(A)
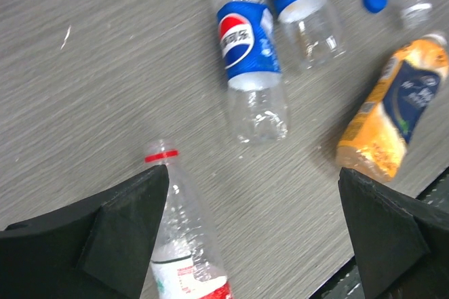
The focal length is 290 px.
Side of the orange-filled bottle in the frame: right.
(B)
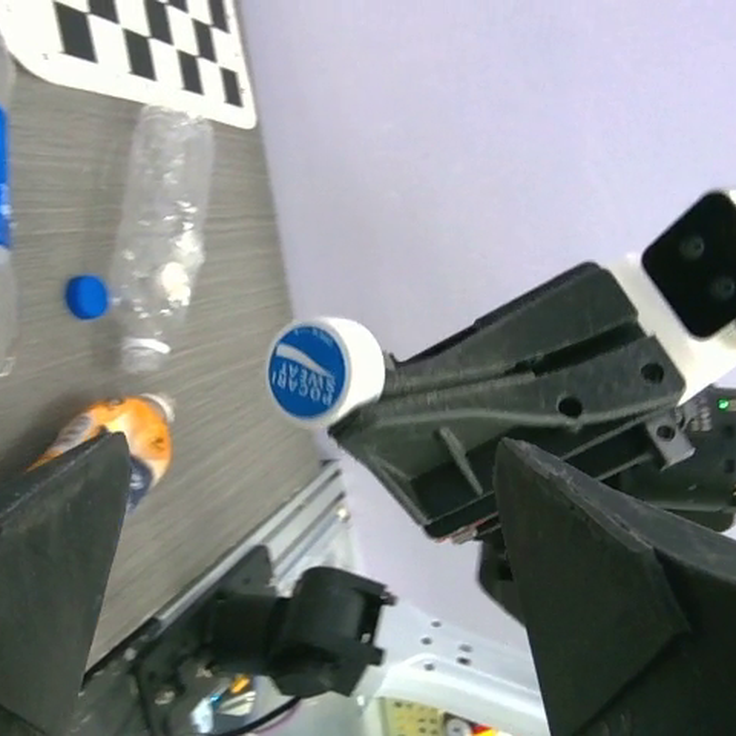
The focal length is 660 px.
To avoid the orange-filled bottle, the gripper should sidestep right.
